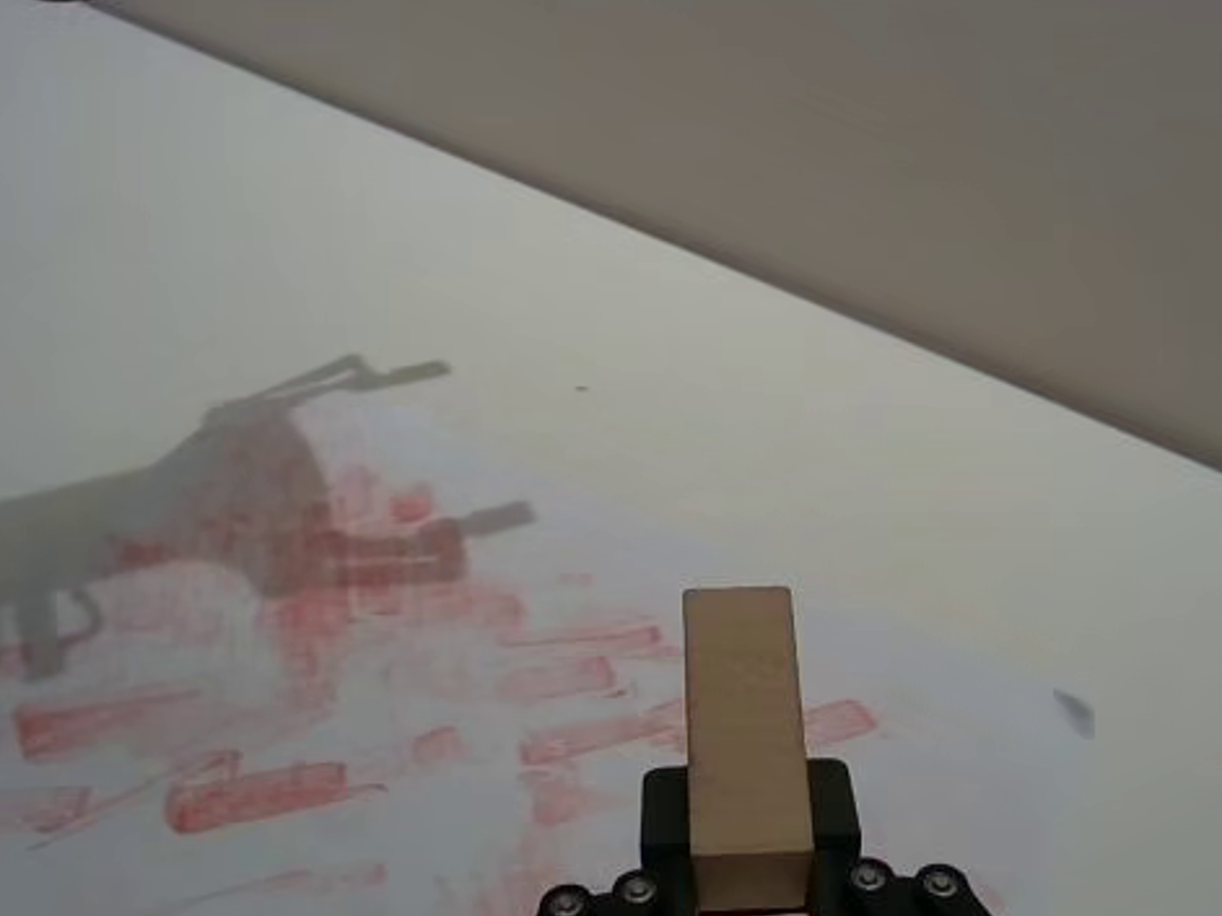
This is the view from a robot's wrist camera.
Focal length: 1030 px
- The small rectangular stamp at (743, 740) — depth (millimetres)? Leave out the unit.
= 163
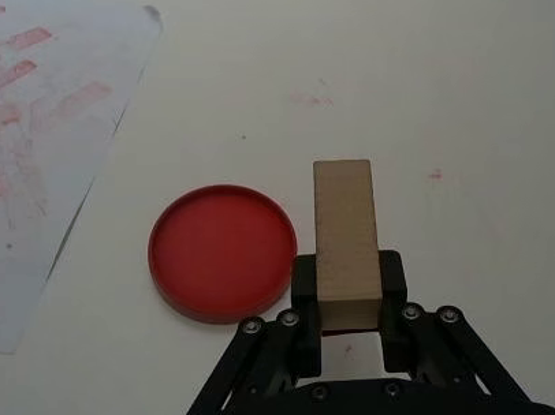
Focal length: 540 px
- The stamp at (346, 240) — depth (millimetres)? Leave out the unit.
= 163
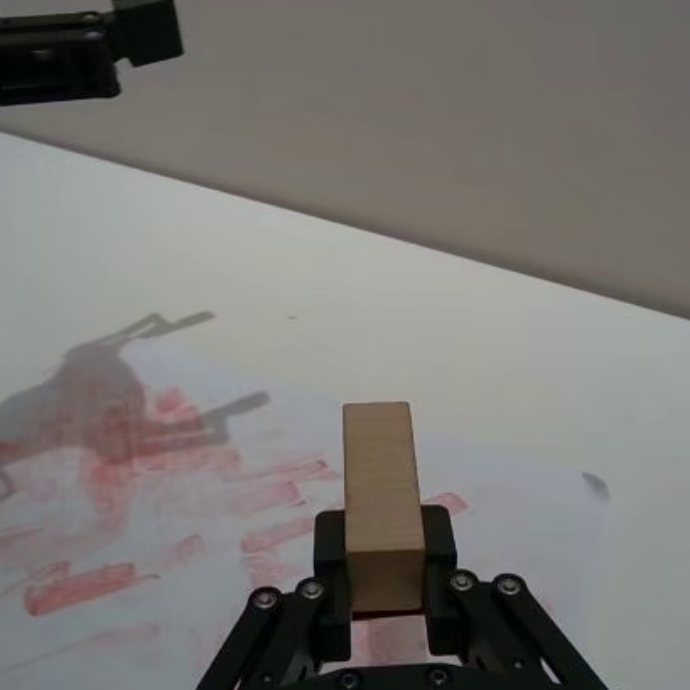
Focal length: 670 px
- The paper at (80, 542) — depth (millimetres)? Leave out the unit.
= 292
